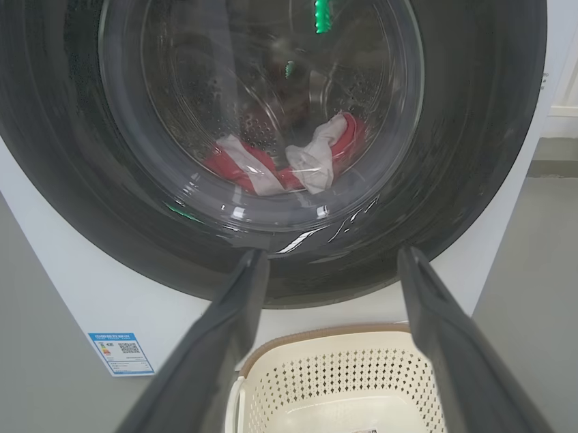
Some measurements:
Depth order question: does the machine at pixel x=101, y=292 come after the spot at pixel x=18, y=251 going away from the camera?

no

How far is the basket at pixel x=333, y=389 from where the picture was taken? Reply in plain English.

The depth is 53.3 cm.

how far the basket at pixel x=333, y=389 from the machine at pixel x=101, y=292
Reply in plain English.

I get 37.4 cm.

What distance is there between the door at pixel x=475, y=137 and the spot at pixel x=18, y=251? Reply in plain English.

Estimated: 111.1 cm.

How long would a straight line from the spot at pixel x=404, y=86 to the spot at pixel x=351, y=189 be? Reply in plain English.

About 13.5 cm.

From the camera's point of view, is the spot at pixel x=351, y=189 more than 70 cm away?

no

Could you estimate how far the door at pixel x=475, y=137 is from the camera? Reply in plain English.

Close to 28.3 cm.

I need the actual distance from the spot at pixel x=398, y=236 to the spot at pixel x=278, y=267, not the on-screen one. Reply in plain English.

Close to 14.1 cm.

